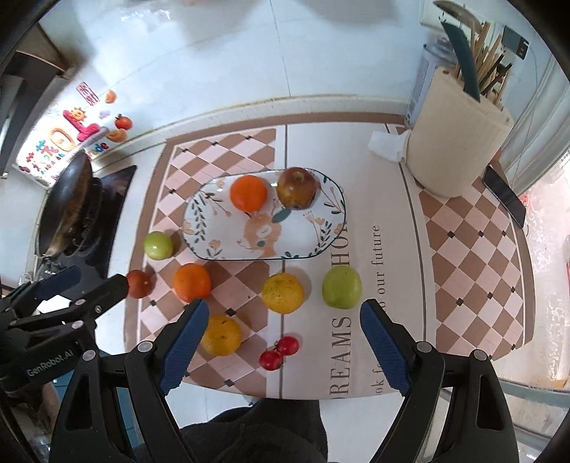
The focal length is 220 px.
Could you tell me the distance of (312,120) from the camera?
43.6 centimetres

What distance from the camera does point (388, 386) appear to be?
0.26m

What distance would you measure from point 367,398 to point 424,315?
0.92 m

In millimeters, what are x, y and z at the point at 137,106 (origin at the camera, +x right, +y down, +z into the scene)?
(-361, -336, 377)

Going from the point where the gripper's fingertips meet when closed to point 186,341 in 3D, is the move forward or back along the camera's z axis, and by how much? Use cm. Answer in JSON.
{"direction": "back", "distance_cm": 4.3}

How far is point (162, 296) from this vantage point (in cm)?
35.9

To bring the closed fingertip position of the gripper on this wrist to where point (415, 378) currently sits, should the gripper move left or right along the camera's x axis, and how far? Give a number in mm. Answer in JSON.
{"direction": "right", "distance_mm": 45}

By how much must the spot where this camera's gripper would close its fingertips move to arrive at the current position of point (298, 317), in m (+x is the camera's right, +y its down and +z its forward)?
(0.020, 0.076, 0.185)

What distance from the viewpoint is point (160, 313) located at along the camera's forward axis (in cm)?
34.8

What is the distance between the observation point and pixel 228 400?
946 mm

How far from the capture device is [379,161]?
379mm

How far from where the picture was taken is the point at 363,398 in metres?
0.86

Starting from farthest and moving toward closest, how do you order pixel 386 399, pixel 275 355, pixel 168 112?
pixel 386 399, pixel 168 112, pixel 275 355

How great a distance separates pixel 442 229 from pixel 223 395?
1238mm

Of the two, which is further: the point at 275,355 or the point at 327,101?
the point at 327,101

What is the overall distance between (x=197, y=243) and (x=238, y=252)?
0.08 meters

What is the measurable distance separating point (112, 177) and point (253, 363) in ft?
2.12

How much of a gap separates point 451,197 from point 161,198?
2.003 ft

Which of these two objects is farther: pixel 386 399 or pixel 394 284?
pixel 386 399

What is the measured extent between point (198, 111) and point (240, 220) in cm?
31.5

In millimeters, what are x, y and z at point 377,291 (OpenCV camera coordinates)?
(143, 76, 307)

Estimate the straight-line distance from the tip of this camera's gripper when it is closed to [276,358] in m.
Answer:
0.20

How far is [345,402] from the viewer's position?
86.5 centimetres

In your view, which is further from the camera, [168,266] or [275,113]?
[275,113]

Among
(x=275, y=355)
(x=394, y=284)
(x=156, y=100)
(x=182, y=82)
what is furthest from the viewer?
(x=156, y=100)

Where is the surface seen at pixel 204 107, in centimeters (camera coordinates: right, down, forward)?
(-18.9, -31.9, 42.9)

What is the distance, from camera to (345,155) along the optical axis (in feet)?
1.29
